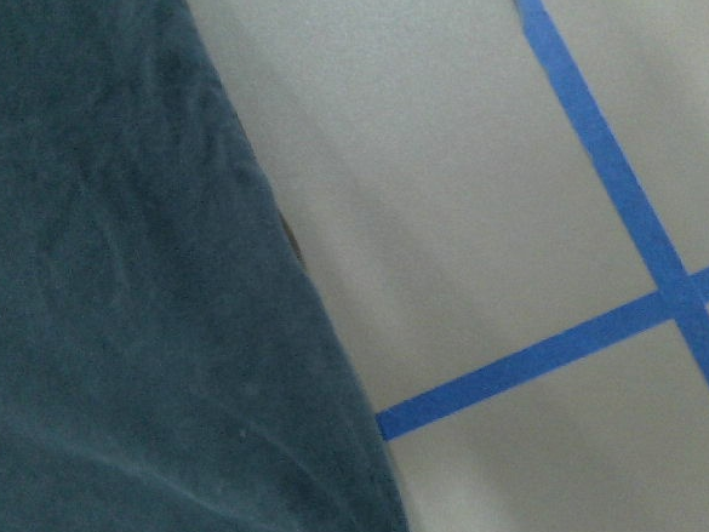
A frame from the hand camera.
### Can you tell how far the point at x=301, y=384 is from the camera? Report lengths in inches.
7.3 in

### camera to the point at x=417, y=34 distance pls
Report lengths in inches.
7.9 in

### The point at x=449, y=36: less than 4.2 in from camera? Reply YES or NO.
NO

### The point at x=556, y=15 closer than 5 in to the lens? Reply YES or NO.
NO

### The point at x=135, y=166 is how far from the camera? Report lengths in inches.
8.4 in

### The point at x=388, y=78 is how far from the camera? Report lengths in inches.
8.0 in

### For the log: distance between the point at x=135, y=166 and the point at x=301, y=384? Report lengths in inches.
4.1 in

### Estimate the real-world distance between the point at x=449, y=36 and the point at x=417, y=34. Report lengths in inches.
0.4 in

